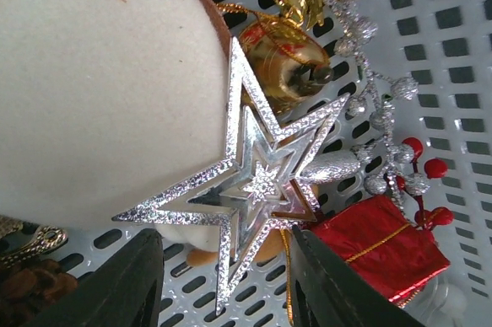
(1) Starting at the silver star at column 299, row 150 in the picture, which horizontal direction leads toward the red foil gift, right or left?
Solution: right
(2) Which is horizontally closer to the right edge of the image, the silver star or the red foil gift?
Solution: the red foil gift
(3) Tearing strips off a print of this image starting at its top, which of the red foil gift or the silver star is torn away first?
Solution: the silver star
